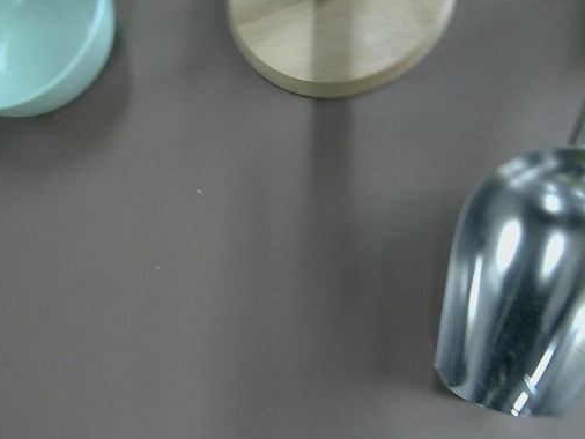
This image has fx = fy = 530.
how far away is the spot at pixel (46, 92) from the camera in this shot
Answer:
33.1 cm.
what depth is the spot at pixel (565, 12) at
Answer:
33.9 cm.
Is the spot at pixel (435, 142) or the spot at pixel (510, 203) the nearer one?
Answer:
The spot at pixel (510, 203).
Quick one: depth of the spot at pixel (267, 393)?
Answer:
32.0 cm.
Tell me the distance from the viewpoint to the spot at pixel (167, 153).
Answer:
36.0 cm.
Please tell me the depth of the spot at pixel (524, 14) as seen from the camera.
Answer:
34.2 cm.
